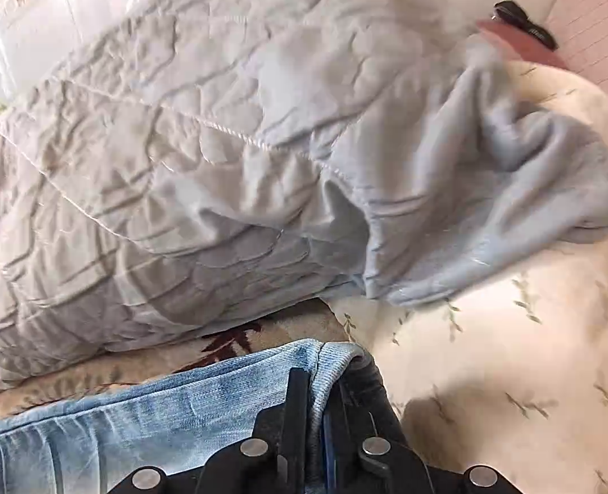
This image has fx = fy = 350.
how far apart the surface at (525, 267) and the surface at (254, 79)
About 18.3 centimeters, straight-line.
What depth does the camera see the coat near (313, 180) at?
No coat in view, so I can't say.
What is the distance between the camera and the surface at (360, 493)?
Estimated at 6.1 centimeters.
